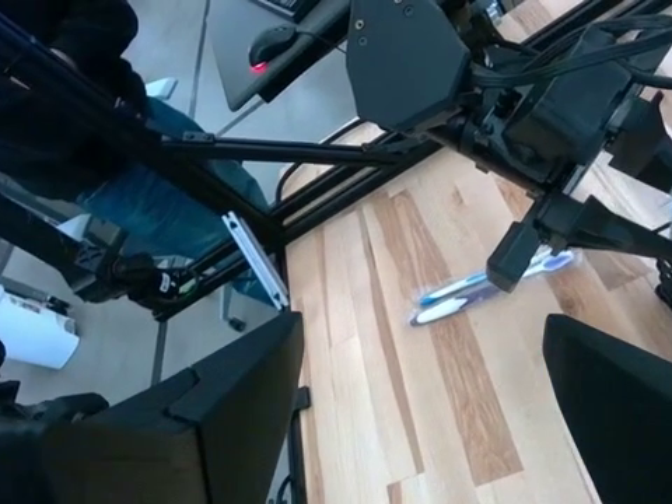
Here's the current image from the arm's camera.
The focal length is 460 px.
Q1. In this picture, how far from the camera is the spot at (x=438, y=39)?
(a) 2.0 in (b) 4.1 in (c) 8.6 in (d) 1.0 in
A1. c

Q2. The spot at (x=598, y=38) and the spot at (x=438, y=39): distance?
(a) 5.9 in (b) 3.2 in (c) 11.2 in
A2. b

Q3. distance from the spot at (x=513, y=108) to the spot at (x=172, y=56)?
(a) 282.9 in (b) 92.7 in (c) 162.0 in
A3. c

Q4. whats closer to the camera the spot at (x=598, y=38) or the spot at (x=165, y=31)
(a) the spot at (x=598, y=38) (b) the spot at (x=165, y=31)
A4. a

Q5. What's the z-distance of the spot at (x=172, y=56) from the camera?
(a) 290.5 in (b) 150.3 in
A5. b

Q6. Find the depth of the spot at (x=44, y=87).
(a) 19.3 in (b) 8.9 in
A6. a

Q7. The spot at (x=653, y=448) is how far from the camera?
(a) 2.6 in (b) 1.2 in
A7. a

